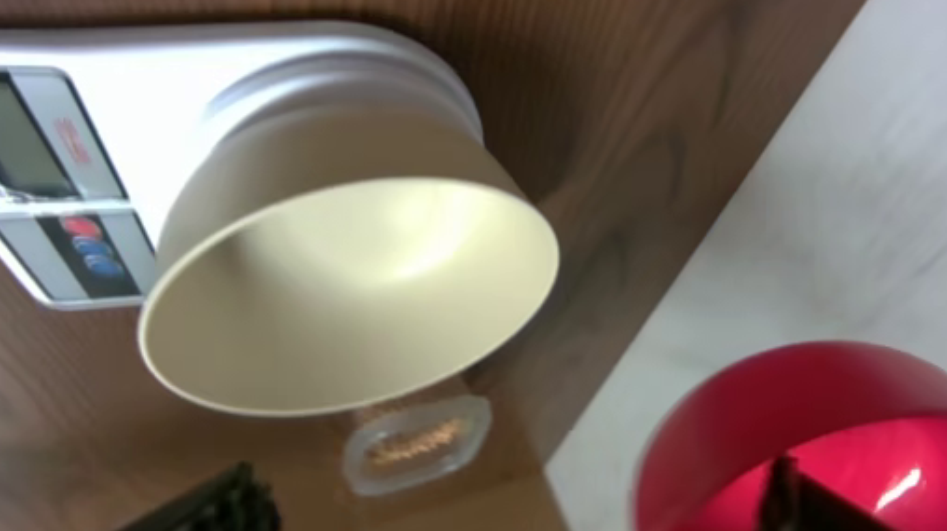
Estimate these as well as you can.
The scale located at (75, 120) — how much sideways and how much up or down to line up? Left 6.5 inches, then up 1.2 inches.
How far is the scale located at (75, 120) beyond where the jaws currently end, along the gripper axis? 6.2 inches.
